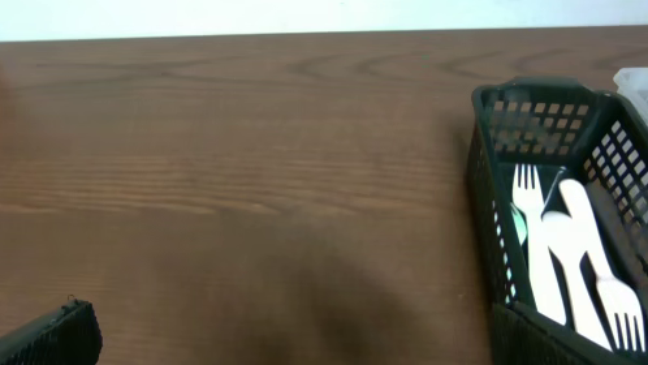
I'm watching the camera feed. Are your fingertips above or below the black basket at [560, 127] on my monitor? Below
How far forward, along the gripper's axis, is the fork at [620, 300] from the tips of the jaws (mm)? 170 millimetres
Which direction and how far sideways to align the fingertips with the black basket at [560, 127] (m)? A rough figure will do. Right 0.25 metres
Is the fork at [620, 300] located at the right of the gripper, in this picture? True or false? True
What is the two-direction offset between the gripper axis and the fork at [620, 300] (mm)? Right 249 millimetres, down 150 millimetres
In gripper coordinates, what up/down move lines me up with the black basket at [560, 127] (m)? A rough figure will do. Down 0.06 metres
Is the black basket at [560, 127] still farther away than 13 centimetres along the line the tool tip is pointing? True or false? True
